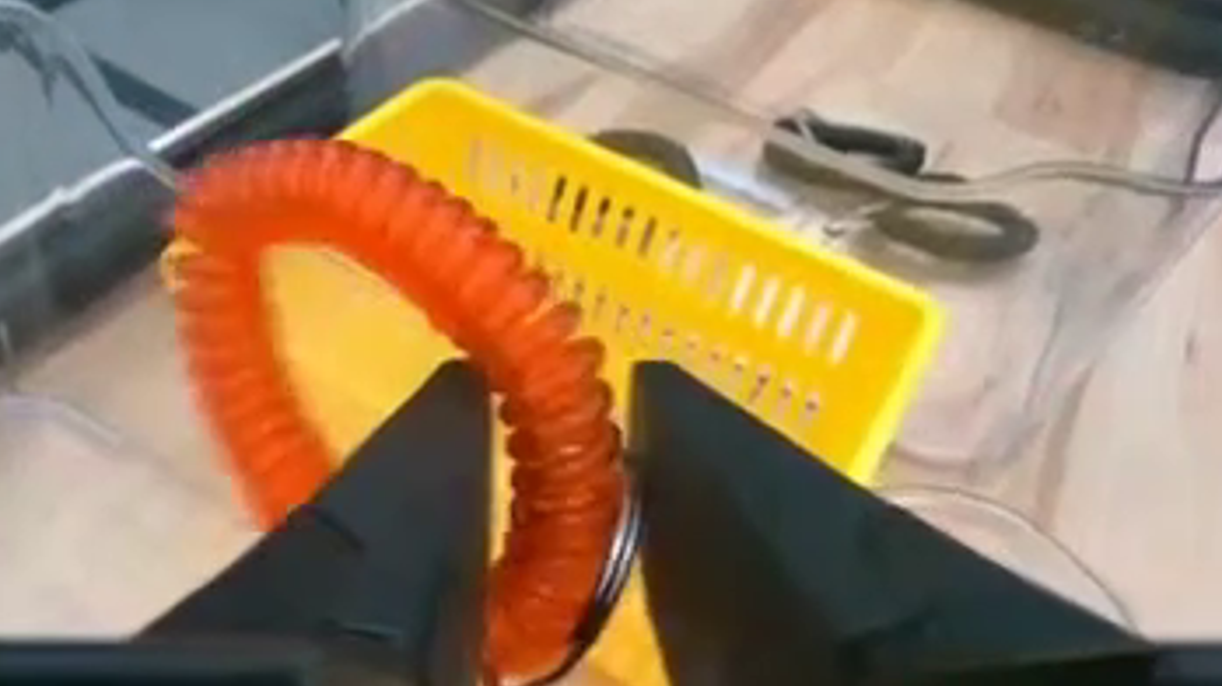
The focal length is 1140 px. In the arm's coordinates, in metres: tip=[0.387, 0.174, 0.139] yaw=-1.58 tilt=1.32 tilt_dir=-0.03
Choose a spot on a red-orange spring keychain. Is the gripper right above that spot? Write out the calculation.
Red-orange spring keychain: pixel (498, 316)
Going straight down, the gripper lands at: (567, 417)
Error right in the image ≈ -0.008 m
Error up in the image ≈ -0.001 m
Image right, in the arm's axes = (cos(yaw), sin(yaw)) = (cos(-1.58), sin(-1.58)) = (-0.009, -1.000)
Image up, in the arm's axes = (-sin(yaw), cos(yaw)) = (1.000, -0.009)
Move = error right · image right + error up · image up = -0.008 · (-0.009, -1.000) + (-0.001) · (1.000, -0.009) = (-0.001, 0.008) m
Goal = tip + move = (0.387, 0.174) + (-0.001, 0.008) = (0.386, 0.182) m
Length of the move = √((-0.001)² + 0.008²) = 0.008 m
Lined up (within 0.02 m)? 0.008 < 0.02, so yes
